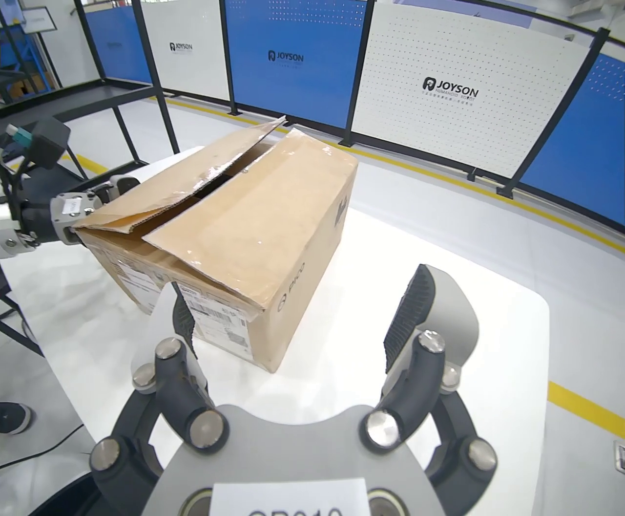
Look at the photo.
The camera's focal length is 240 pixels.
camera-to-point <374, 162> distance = 2.11 m
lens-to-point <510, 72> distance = 1.48 m
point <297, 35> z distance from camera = 1.95 m
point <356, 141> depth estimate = 2.36 m
